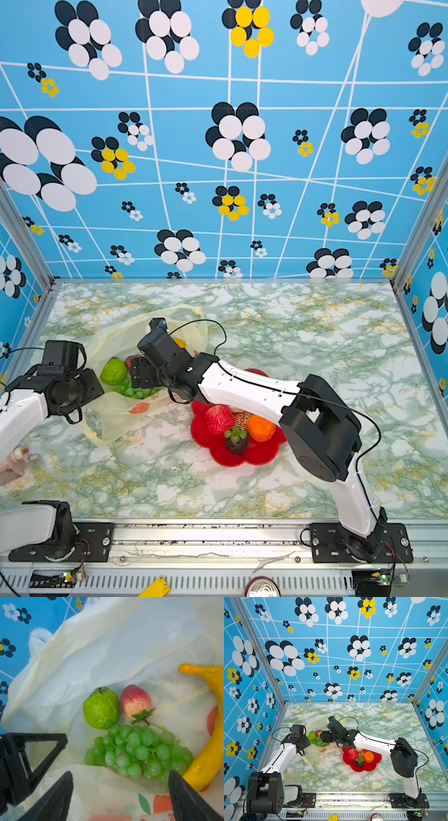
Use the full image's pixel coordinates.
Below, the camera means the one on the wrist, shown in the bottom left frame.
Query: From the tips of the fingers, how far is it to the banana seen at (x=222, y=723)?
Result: 15.5 centimetres.
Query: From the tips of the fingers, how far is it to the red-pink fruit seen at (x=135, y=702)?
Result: 12.3 centimetres.
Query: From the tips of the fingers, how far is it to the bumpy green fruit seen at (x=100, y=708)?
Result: 12.7 centimetres.
